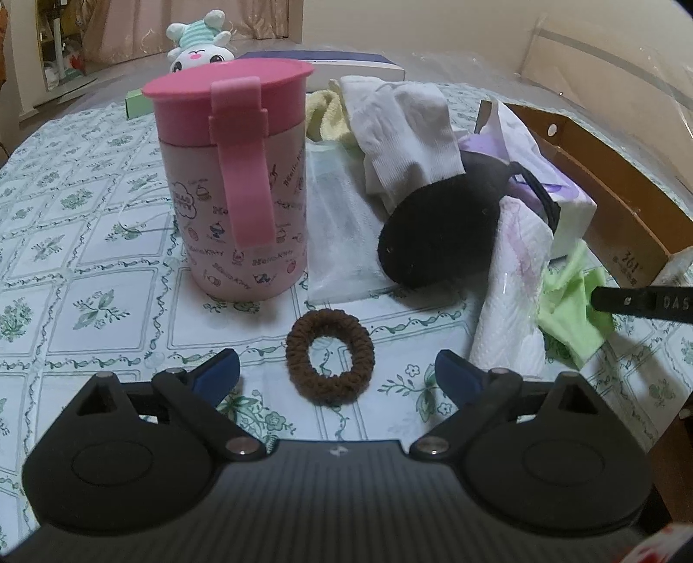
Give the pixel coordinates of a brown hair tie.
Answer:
(328,355)

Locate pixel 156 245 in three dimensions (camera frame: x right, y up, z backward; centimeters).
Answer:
(-14.6, 2.3, -22.8)

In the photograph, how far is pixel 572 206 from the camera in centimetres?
19.6

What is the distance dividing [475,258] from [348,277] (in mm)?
80

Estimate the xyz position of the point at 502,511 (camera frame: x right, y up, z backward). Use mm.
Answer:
(27, -39, -37)

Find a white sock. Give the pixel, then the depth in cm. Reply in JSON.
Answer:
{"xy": [406, 129], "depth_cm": 21.0}

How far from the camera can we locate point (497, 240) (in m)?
0.17

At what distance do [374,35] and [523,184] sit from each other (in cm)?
136.5

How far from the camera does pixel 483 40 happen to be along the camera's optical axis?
1200 millimetres

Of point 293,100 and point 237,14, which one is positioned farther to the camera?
point 237,14

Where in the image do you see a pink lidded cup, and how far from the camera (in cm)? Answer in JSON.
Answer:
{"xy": [243, 216], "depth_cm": 14.0}

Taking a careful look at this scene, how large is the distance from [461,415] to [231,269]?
151mm

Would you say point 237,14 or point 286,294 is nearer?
point 286,294

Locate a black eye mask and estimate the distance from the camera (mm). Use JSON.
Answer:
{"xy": [433, 234], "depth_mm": 189}

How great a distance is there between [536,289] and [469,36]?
165.4cm

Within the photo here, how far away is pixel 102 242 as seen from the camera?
225mm

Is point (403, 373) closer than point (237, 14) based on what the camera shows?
Yes

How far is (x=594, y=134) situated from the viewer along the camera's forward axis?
68.7 centimetres

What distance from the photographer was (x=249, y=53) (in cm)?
63.9

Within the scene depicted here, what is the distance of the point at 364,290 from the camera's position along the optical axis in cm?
20.6

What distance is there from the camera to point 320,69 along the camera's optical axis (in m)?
0.51

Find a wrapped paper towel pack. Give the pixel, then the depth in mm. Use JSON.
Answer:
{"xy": [512, 312], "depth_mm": 155}
